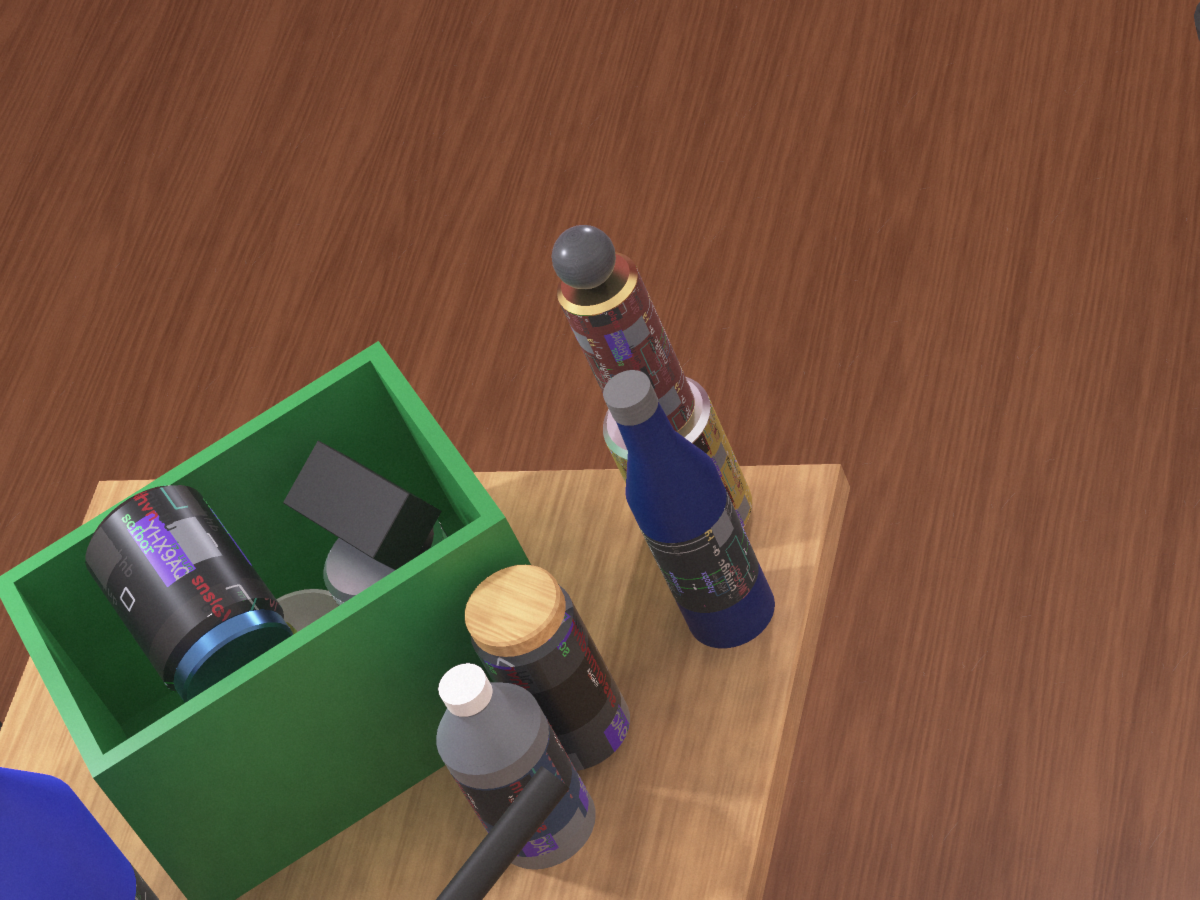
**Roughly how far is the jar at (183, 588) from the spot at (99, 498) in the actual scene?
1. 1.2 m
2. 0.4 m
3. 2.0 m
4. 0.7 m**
2

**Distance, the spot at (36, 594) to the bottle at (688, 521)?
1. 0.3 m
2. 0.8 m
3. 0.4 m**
3

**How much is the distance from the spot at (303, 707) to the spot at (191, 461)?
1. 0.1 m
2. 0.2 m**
2

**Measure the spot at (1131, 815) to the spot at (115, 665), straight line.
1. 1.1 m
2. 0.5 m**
1

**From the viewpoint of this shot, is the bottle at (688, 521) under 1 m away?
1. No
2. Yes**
1

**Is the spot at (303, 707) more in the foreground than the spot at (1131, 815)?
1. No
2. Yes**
2

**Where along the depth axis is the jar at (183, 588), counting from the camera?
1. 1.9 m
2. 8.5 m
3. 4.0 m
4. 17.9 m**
1

